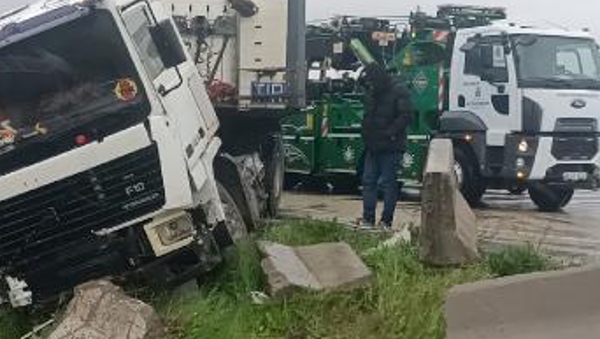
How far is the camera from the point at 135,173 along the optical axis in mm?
6539

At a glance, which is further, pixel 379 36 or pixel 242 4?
pixel 379 36

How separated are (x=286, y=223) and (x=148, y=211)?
2741mm

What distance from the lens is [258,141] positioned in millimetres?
11243

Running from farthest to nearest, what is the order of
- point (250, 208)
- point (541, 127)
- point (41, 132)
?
point (541, 127), point (250, 208), point (41, 132)

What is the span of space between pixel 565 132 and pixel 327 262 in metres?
6.54

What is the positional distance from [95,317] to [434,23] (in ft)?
29.7

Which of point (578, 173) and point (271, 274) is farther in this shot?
point (578, 173)

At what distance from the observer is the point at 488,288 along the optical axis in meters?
5.61

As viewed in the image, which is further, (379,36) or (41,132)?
(379,36)

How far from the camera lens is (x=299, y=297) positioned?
6.72m

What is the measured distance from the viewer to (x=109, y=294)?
639cm

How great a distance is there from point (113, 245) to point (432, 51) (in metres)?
8.03

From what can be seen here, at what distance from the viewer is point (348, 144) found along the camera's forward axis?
49.1 ft

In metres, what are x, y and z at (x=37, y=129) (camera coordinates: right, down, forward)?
(-1.72, -0.26, 6.51)

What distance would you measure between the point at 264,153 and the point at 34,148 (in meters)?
5.29

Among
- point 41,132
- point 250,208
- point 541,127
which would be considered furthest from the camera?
point 541,127

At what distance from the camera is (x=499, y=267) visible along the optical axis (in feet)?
22.7

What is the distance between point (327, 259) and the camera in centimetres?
722

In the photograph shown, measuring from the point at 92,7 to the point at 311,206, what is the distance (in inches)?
266

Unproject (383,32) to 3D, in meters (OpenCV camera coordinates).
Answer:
(1.21, -2.00, 14.85)

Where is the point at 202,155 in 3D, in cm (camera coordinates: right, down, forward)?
(-73, -11, 756)

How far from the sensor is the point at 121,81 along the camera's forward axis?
6.60 meters
